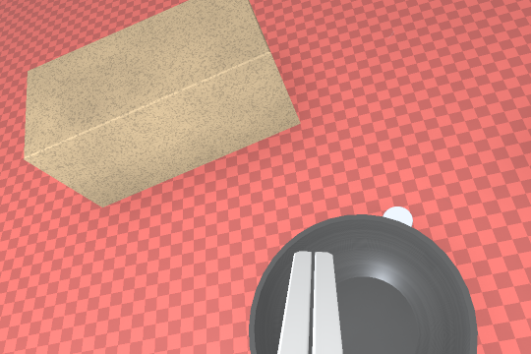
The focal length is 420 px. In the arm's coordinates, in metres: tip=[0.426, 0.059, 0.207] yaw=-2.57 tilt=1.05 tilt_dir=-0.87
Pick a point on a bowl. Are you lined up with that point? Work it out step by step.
Bowl: at (374, 290)
Going straight down, the gripper lands at: (358, 321)
Offset right in the picture ≈ 0.009 m
Offset up in the picture ≈ 0.017 m
Picture right, in the arm's axes = (cos(yaw), sin(yaw)) = (cos(-2.57), sin(-2.57)) = (-0.841, -0.541)
Picture up, in the arm's axes = (-sin(yaw), cos(yaw)) = (0.541, -0.841)
Move = offset right * picture right + offset up * picture up = 0.009 * (-0.841, -0.541) + 0.017 * (0.541, -0.841) = (0.002, -0.019) m
New position = tip + move = (0.426, 0.059) + (0.002, -0.019) = (0.428, 0.040) m
Distance to move = sqrt(0.002^2 + (-0.019)^2) = 0.019 m
Lined up (within 0.02 m)? 0.019 < 0.02, so yes
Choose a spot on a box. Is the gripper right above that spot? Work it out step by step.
Box: at (155, 100)
Going straight down, the gripper lands at: (358, 321)
Offset right in the picture ≈ -0.111 m
Offset up in the picture ≈ 0.116 m
Picture right, in the arm's axes = (cos(yaw), sin(yaw)) = (cos(-2.57), sin(-2.57)) = (-0.841, -0.541)
Picture up, in the arm's axes = (-sin(yaw), cos(yaw)) = (0.541, -0.841)
Move = offset right * picture right + offset up * picture up = -0.111 * (-0.841, -0.541) + 0.116 * (0.541, -0.841) = (0.156, -0.038) m
New position = tip + move = (0.426, 0.059) + (0.156, -0.038) = (0.582, 0.021) m
Distance to move = sqrt(0.156^2 + (-0.038)^2) = 0.161 m
Lined up (within 0.02 m)? 0.161 >= 0.02, so no
